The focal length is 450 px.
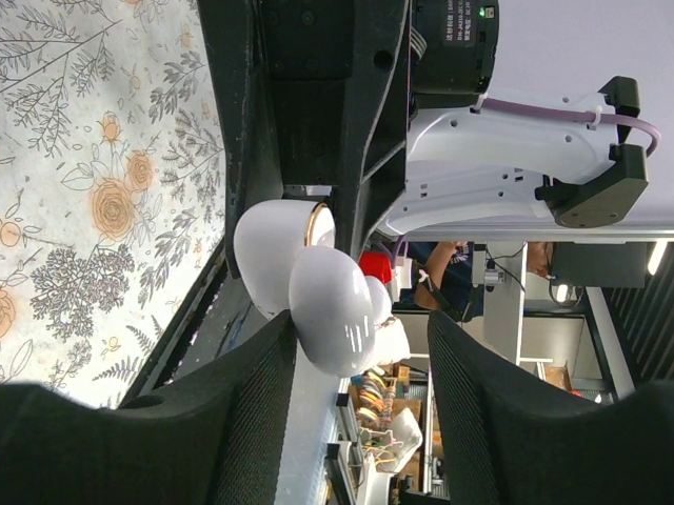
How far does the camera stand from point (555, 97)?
346mm

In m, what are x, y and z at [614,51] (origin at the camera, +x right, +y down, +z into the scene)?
(0.447, -0.326, 0.695)

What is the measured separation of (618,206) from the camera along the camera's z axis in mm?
381

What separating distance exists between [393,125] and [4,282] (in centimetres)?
21.4

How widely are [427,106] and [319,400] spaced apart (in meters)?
0.625

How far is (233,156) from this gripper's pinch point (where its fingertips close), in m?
0.073

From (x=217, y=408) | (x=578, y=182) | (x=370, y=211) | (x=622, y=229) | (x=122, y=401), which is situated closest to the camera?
(x=217, y=408)

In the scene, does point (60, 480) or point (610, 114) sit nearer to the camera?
point (60, 480)

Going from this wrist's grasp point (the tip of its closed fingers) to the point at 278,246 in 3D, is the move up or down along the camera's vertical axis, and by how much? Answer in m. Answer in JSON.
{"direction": "up", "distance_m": 0.022}

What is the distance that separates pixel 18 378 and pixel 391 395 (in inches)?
147.49

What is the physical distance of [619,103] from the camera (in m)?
0.349

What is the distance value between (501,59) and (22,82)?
69.3 centimetres

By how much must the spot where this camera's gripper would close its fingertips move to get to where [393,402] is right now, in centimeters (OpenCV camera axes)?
(47.0, 124.5, 362.9)

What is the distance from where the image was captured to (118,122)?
0.326 meters

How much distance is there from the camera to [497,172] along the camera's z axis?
1.488ft

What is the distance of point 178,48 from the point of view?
39.7 cm

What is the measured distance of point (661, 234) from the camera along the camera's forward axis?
0.838 meters

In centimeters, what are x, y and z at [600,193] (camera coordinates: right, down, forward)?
(21.8, -4.9, 35.8)

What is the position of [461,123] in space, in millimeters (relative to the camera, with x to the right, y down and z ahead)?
(93, -96, 332)

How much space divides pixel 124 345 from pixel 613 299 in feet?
15.862

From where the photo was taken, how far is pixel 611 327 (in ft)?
13.853

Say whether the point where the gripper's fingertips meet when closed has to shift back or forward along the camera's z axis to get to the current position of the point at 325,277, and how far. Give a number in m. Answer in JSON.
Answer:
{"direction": "back", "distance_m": 0.024}

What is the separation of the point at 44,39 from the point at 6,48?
0.028 metres

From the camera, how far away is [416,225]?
52.4 centimetres

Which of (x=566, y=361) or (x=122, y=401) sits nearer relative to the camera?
(x=122, y=401)

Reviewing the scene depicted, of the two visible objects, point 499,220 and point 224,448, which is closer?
point 224,448

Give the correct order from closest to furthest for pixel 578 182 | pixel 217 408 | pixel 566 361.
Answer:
pixel 217 408
pixel 578 182
pixel 566 361
